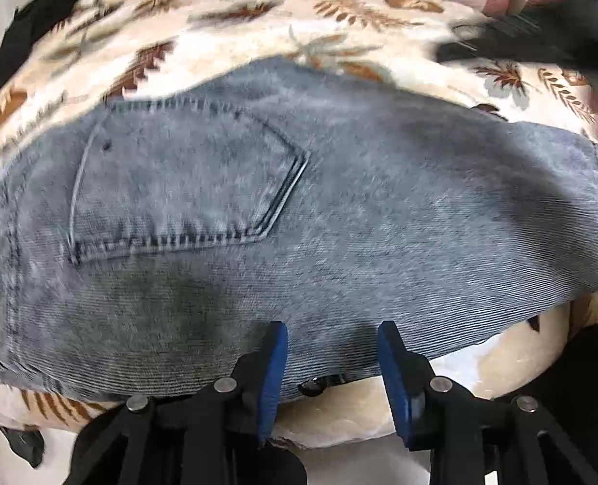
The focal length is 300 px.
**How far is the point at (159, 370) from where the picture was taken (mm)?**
106 millimeters.

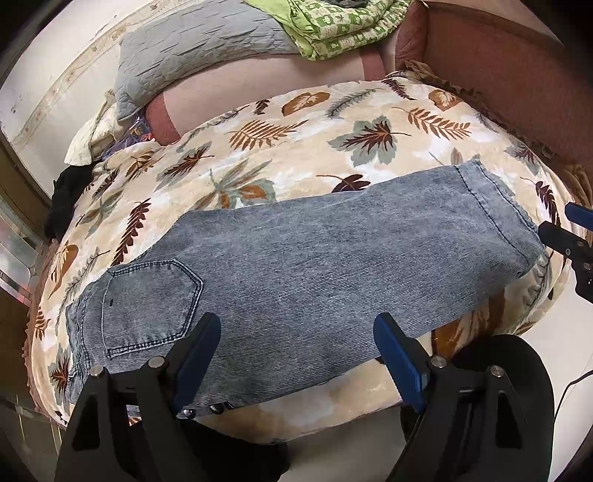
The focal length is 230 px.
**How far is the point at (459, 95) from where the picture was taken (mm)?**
392 millimeters.

